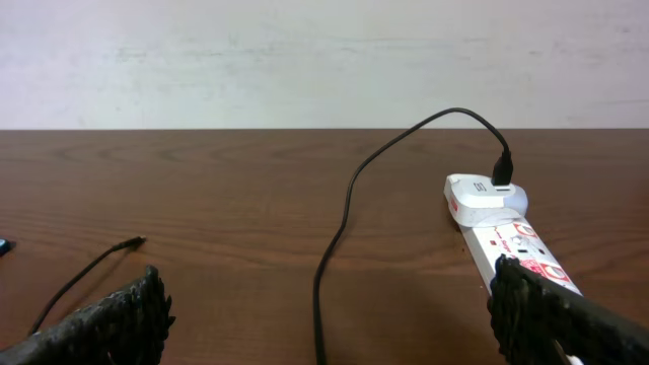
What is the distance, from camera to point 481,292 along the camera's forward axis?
0.292m

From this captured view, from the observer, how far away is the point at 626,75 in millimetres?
535

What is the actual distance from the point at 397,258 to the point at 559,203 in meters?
0.229

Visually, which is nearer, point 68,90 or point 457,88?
point 457,88

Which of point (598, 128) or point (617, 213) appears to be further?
point (598, 128)

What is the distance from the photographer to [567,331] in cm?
6.6

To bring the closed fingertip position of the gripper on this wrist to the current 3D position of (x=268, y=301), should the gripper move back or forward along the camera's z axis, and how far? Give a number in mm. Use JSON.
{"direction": "forward", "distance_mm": 200}

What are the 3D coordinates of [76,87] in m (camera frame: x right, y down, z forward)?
(-0.464, -0.177, 0.618)

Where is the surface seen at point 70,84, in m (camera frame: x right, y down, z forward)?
(-0.475, -0.183, 0.617)

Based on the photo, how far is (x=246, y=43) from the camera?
55.5cm

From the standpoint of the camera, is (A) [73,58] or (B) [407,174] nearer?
(B) [407,174]

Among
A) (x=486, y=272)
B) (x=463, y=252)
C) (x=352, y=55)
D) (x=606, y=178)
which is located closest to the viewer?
(x=486, y=272)

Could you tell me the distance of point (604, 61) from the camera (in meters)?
0.527

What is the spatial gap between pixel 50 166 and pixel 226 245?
1.329 ft

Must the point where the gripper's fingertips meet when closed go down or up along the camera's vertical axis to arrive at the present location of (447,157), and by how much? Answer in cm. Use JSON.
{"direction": "up", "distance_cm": 7.1}

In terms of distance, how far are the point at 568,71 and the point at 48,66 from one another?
0.915m

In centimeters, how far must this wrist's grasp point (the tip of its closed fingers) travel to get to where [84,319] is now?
5.6

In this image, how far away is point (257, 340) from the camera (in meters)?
0.263

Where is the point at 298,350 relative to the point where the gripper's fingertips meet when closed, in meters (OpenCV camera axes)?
(-0.017, 0.097, 0.159)

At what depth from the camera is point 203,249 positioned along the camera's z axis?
35.5cm

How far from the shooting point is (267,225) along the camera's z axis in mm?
386

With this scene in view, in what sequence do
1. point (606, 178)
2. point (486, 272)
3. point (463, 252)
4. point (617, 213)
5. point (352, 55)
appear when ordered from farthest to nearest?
point (352, 55) > point (606, 178) > point (617, 213) > point (463, 252) > point (486, 272)

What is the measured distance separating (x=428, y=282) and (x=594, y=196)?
0.896ft

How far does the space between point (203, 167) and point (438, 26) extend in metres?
0.434

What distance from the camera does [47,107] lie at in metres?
0.646

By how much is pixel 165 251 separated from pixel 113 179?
0.215 m

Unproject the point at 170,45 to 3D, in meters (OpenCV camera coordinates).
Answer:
(-0.260, -0.235, 0.565)
